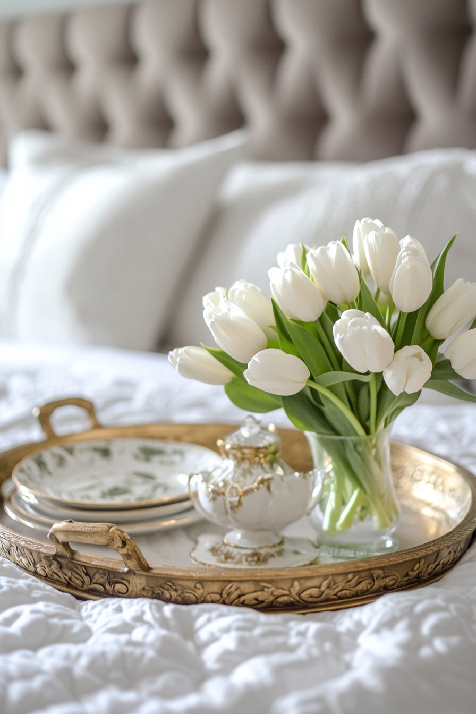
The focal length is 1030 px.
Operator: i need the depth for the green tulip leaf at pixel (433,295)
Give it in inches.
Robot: 35.6 in, roughly.
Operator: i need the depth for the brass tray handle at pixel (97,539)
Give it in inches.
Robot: 33.7 in, roughly.
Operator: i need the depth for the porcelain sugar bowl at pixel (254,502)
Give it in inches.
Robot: 36.3 in, roughly.
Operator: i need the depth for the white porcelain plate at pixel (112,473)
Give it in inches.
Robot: 44.6 in, roughly.
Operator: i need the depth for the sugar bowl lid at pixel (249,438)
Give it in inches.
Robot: 38.0 in, roughly.
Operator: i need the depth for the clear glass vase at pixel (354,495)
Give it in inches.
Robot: 36.9 in, roughly.
